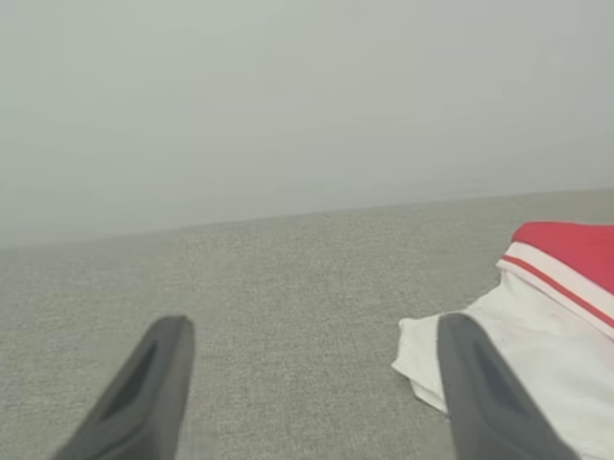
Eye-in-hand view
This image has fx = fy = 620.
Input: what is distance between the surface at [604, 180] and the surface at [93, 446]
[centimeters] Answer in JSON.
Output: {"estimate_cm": 68.2}
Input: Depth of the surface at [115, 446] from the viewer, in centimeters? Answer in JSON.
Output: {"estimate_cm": 7.6}
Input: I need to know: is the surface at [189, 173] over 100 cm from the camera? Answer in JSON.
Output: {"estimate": false}
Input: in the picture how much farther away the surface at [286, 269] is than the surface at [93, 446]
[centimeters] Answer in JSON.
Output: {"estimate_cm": 30.2}
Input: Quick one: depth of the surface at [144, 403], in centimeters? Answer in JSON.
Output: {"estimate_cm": 8.2}
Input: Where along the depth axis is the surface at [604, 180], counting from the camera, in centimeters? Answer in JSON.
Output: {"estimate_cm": 65.6}
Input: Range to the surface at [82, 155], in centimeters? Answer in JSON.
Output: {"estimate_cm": 58.9}
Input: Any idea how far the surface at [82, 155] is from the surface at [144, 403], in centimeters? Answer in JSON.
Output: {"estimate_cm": 54.6}
